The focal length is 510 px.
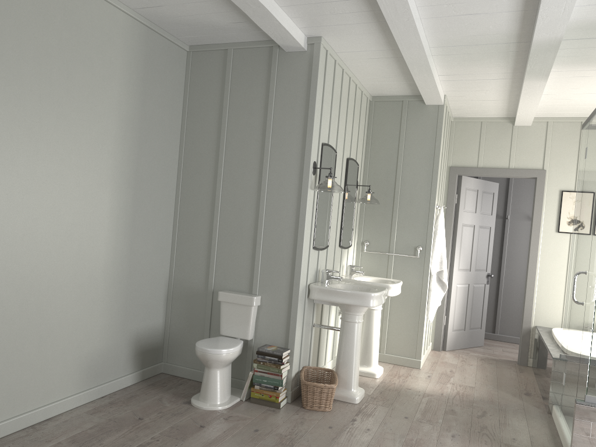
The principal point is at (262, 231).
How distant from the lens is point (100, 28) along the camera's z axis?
3.40 m

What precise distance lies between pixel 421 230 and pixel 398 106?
1.31 metres

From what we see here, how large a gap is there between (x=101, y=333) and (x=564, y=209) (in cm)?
495

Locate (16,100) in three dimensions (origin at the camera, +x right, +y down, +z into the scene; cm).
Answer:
(-136, -73, 285)

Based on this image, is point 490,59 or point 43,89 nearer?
point 43,89

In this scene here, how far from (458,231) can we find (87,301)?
4.41 metres

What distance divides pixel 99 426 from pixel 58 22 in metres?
2.48

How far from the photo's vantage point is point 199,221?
14.0ft

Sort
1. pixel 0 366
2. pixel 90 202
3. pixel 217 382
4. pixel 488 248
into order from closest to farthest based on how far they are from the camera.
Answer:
pixel 0 366
pixel 90 202
pixel 217 382
pixel 488 248

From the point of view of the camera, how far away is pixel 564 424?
3.71 metres

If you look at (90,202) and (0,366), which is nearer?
(0,366)

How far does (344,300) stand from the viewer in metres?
3.92

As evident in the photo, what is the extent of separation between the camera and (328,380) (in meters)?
4.16

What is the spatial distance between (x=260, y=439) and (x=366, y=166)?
3217 mm

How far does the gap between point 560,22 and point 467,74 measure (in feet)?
4.69

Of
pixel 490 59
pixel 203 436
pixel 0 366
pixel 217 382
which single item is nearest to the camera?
pixel 0 366

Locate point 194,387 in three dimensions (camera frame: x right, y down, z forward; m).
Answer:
(-0.54, 1.24, 4.09)

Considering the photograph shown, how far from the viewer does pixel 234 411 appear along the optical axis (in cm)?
366

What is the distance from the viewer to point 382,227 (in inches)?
213

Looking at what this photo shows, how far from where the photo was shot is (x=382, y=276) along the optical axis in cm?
540

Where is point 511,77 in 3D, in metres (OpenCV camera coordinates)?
(2.15, -1.33, 4.43)

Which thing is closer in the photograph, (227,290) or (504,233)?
(227,290)

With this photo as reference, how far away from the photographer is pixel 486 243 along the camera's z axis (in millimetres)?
6494
